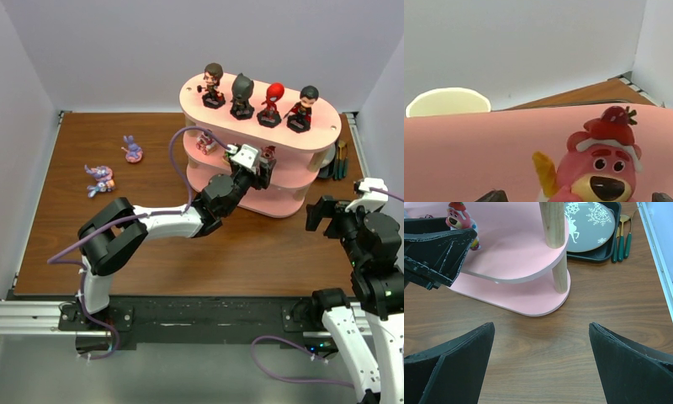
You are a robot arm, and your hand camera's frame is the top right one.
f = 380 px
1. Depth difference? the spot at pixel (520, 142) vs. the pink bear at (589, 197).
0.120 m
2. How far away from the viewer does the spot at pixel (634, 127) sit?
0.256 m
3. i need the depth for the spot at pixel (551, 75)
0.668 m
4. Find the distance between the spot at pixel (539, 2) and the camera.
0.587 m
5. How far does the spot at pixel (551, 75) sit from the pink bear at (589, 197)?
0.554 m
